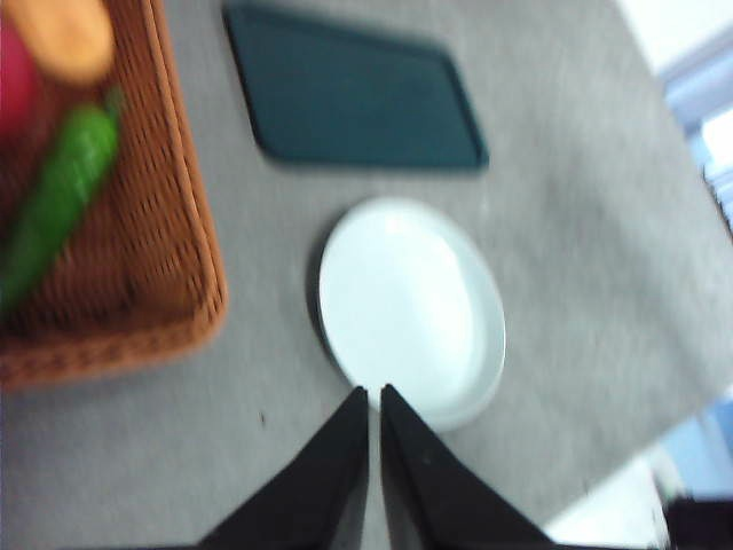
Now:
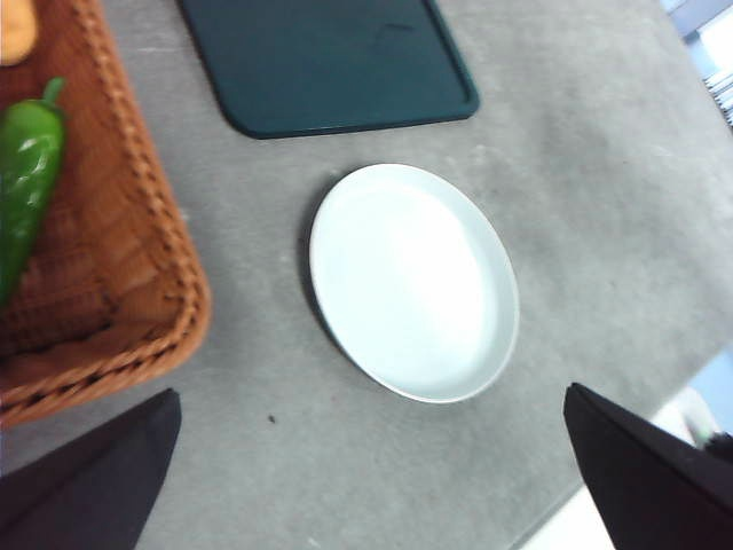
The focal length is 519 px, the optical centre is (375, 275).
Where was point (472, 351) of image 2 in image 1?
[457, 383]
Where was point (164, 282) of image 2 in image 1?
[188, 273]
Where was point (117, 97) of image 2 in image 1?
[170, 111]
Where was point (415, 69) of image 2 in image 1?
[431, 122]
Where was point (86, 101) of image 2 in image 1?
[141, 111]
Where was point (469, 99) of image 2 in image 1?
[479, 157]
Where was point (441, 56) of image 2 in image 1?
[456, 114]
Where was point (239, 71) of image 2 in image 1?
[275, 104]
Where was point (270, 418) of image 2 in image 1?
[261, 416]
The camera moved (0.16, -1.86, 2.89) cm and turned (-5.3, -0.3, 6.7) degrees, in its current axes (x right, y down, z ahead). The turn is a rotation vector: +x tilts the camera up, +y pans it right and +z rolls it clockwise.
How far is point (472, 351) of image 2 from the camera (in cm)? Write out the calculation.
In image 1: (457, 383)
Lens distortion: small
Without the rotation = (457, 383) rotated by (5.3, 0.3, -6.7) degrees = (468, 324)
Shift in y = 324 - 351 = -27 px
Pixels from centre = 324 - 275 = 49 px
Depth = (focal length · move down - pixels from centre · move ahead) / shift = (519 · (-1.86) - 49 · 2.89) / (-27) = (-965.34 - 141.61) / (-27) = -1106.95 / (-27) = 41.0 cm
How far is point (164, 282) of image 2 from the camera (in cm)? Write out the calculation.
In image 1: (188, 273)
Lens distortion: small
Without the rotation = (188, 273) rotated by (5.3, 0.3, -6.7) degrees = (189, 247)
Shift in y = 247 - 282 = -35 px
Pixels from centre = 247 - 275 = -28 px
Depth = (focal length · move down - pixels from centre · move ahead) / shift = (519 · (-1.86) - (-28) · 2.89) / (-35) = (-965.34 - (-80.92)) / (-35) = -884.42 / (-35) = 25.3 cm
